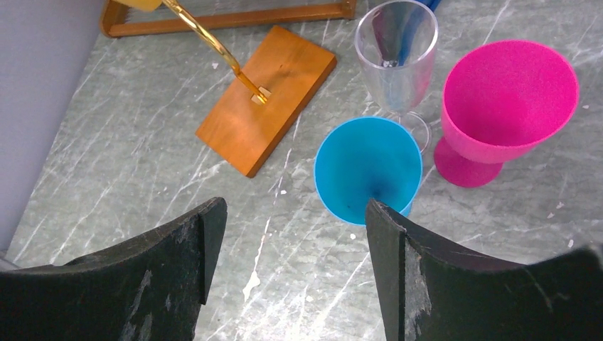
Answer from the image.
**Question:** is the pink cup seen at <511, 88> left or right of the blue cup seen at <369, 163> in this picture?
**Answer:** Right

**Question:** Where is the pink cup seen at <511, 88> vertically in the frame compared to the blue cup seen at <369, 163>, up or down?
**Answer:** Up

